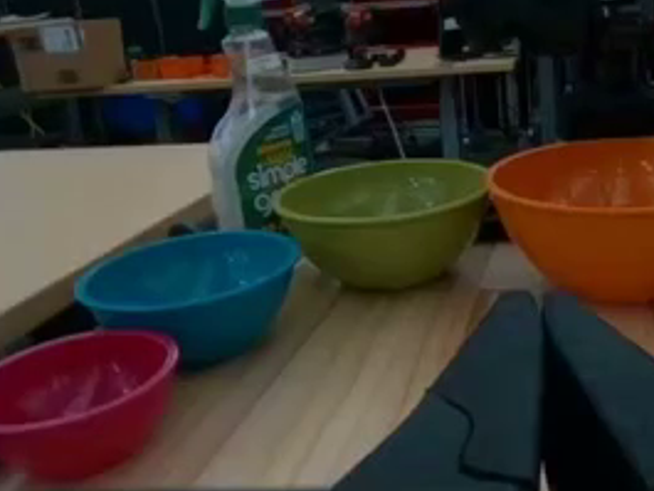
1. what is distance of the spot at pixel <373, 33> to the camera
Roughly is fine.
Approximately 3.23 m.
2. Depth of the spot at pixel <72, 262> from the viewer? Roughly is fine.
Approximately 0.76 m.
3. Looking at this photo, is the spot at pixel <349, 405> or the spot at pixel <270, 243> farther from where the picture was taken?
The spot at pixel <270, 243>.
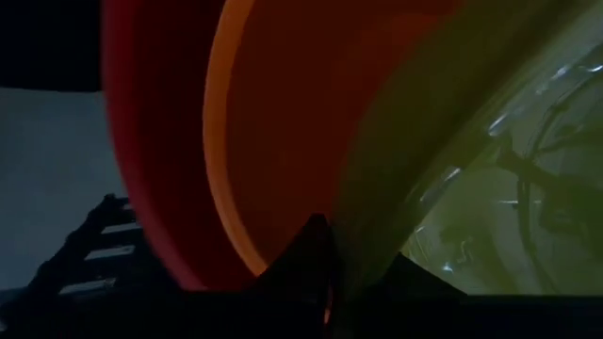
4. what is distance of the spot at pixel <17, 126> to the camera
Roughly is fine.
Approximately 0.21 m.
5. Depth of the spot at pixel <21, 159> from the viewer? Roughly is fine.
Approximately 0.22 m.
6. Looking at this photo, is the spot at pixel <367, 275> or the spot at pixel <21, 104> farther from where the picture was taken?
The spot at pixel <21, 104>.
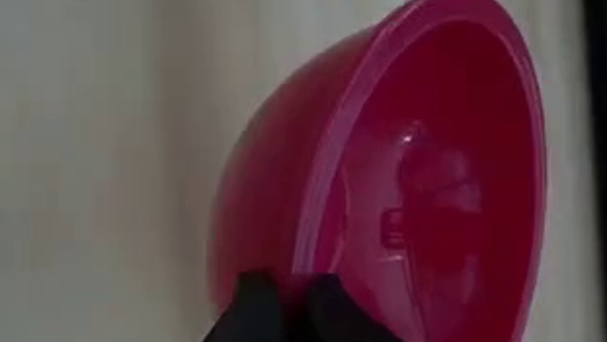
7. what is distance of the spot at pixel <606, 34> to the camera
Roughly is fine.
Approximately 0.40 m.
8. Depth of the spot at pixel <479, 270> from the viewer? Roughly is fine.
Approximately 0.18 m.
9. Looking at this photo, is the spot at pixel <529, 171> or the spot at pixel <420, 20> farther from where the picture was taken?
The spot at pixel <529, 171>.
